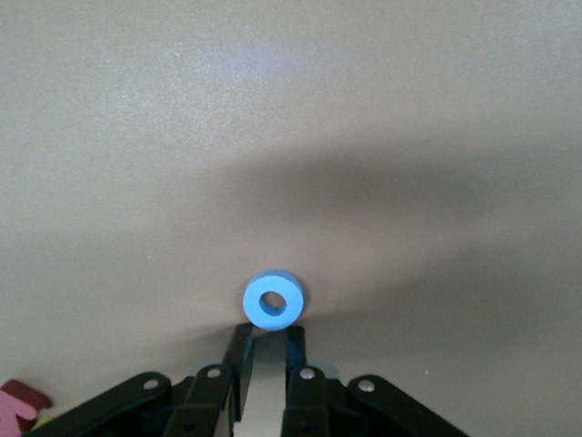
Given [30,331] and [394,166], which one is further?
[30,331]

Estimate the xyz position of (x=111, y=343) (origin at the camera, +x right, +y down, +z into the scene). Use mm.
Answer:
(-85, 58, 163)

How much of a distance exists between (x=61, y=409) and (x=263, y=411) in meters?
0.100

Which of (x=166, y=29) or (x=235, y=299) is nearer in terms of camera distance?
(x=166, y=29)

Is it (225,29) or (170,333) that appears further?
(170,333)

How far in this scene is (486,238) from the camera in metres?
0.147

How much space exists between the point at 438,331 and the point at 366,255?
0.161 feet

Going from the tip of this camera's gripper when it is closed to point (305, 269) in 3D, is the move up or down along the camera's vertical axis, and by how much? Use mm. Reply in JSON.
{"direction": "up", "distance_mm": 38}

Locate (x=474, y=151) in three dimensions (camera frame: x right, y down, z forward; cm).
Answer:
(7.2, -2.7, 14.0)

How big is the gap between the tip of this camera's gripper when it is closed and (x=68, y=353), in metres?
0.095

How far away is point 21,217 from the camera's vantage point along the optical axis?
15.1 cm

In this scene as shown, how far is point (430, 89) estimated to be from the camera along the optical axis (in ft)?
0.443

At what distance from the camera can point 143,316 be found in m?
0.159

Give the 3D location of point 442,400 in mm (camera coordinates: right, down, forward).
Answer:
(70, 85, 164)

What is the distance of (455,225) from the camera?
14.6 cm

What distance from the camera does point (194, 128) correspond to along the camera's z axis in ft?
0.462

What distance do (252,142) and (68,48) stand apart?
8.0 cm

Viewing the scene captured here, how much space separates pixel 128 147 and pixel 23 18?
60 mm

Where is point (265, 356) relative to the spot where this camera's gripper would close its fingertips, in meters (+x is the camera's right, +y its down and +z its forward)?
(-0.002, 0.003, -0.002)

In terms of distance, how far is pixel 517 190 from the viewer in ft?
0.467

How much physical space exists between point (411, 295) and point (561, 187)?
7.5 cm

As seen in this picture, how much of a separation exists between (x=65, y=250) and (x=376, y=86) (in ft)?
0.487

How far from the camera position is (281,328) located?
0.495ft

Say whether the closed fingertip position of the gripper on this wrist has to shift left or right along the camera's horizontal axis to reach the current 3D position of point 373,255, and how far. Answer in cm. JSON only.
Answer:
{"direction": "right", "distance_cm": 4.5}

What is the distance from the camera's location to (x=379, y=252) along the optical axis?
150 millimetres
